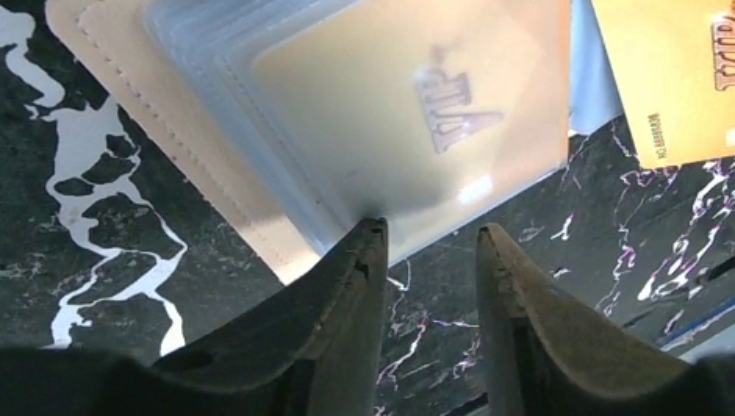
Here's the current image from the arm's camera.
From the viewpoint of this photo, the card holder at (121, 50) is 9.9 centimeters away.
Taking depth into account, the surface at (236, 141) and the card holder at (121, 50) are 2.5 centimeters apart.
Out of the surface at (612, 3) and the surface at (315, 244), the one further from the camera is the surface at (315, 244).
Going straight from the surface at (340, 185) to the surface at (718, 305) covers 39.4 centimeters.
As the crow flies, the surface at (66, 180) to the surface at (315, 244) is 5.0 centimeters.
Measured from the camera, the surface at (236, 141) is 11.7 centimeters away.
